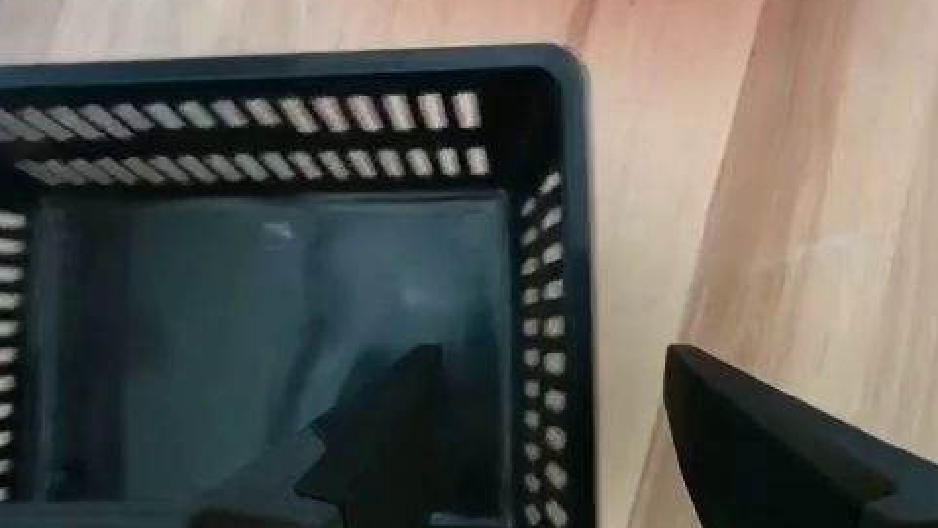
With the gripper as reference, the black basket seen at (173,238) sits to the left.
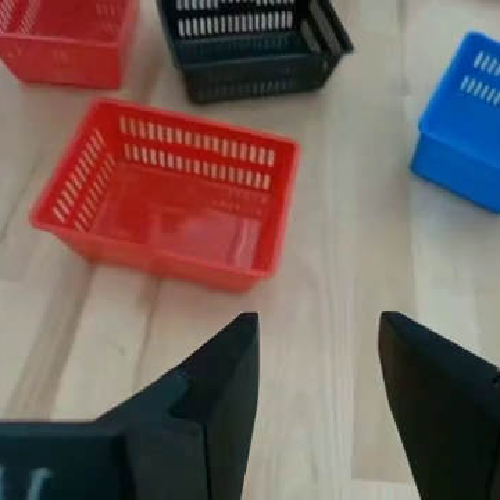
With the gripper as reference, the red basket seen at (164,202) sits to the left.
